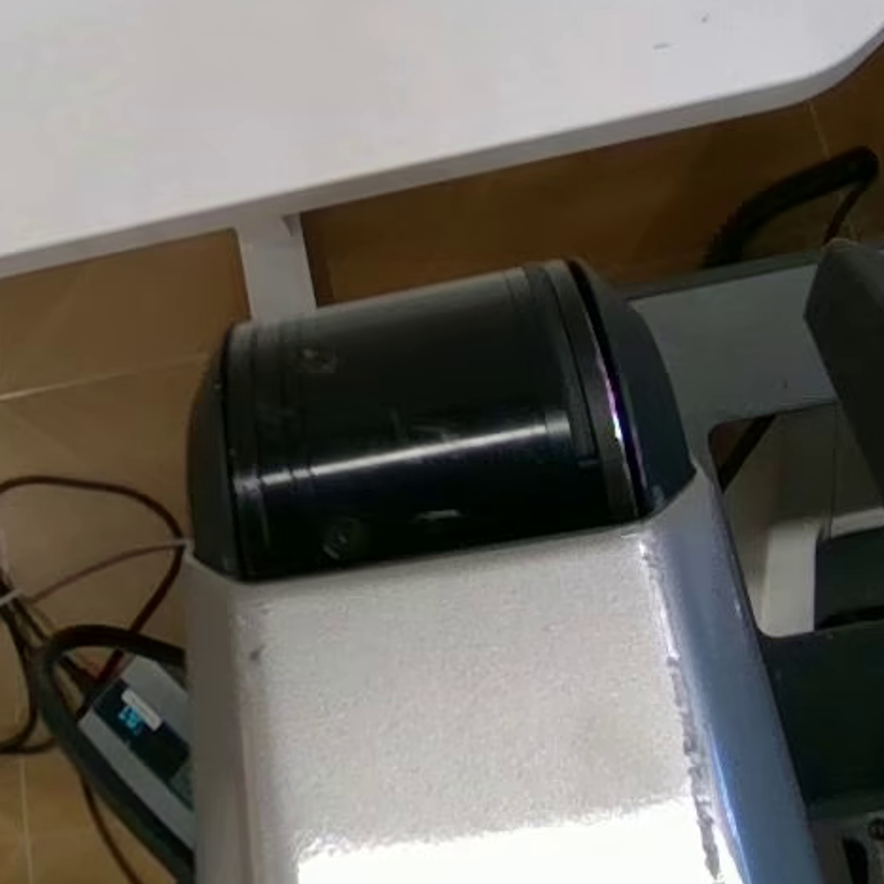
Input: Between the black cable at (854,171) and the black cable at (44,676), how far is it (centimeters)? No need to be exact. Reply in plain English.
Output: It's about 86 centimeters.
